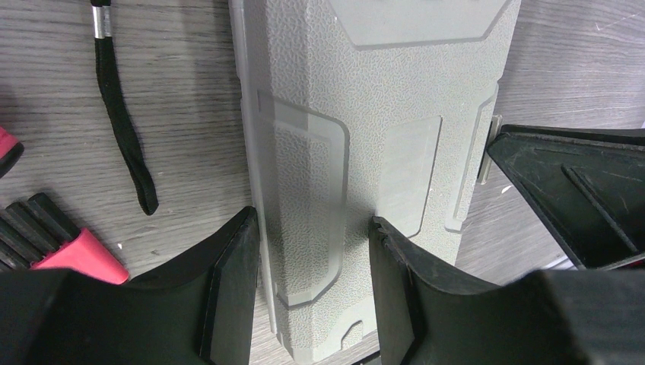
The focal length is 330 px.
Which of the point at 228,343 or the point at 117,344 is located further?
the point at 228,343

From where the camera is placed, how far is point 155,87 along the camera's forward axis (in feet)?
0.401

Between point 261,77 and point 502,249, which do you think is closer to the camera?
point 261,77

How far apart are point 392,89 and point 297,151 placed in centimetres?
4.2

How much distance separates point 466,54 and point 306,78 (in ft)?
0.238

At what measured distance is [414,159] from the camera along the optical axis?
143 millimetres

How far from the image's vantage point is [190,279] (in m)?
0.071

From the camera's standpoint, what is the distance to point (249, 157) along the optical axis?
5.15 inches

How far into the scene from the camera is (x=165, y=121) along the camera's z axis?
0.423ft

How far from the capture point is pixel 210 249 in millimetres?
97

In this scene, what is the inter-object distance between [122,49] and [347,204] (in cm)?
9.9

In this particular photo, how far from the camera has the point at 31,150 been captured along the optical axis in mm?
111

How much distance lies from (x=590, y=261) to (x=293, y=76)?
18.3 centimetres

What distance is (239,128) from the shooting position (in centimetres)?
14.6

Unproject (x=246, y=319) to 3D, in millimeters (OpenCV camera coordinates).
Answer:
(-25, 45, 107)

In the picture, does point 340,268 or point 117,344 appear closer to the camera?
point 117,344

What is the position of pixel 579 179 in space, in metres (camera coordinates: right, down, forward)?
(0.131, -0.002, 0.166)

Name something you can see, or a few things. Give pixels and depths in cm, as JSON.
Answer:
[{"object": "black strap", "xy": [122, 137], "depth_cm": 12.0}]
